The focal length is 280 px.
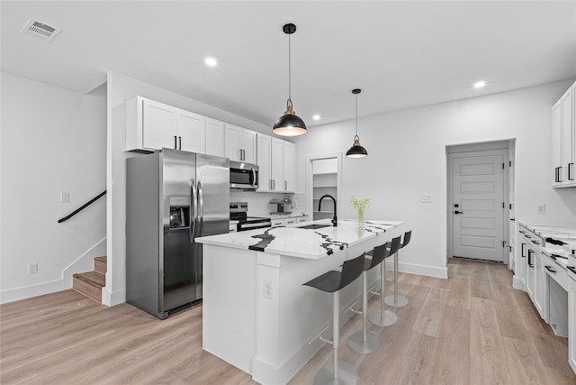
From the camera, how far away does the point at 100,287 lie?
3486 millimetres

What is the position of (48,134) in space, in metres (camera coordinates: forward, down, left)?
(3.81, -0.78, 3.25)

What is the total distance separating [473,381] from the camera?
6.45 feet

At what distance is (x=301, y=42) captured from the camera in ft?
9.09

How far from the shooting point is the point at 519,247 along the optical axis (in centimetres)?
396

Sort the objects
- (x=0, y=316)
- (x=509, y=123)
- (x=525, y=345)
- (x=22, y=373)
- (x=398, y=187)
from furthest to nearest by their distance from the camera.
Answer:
(x=398, y=187)
(x=509, y=123)
(x=0, y=316)
(x=525, y=345)
(x=22, y=373)

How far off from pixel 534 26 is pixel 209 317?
384 cm

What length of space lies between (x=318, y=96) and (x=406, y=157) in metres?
1.92

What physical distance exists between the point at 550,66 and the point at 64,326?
6025 mm

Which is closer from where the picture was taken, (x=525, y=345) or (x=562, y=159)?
(x=525, y=345)

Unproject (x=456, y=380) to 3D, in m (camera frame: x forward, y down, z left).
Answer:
(1.99, 1.33, -1.20)

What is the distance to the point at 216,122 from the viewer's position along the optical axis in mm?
4281

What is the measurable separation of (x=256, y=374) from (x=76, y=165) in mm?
3938

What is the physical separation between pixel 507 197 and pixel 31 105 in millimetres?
7750

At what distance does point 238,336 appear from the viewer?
214 centimetres

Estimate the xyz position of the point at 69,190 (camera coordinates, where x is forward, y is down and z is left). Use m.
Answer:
(4.01, -0.03, 3.12)

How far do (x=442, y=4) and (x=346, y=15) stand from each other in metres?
0.75

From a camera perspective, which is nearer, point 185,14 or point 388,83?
point 185,14

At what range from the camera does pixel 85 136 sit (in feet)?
13.8

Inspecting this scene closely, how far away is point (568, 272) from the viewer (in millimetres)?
1967

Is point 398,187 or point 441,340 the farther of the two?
point 398,187

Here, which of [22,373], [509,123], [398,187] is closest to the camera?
[22,373]

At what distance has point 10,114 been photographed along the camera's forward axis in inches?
137
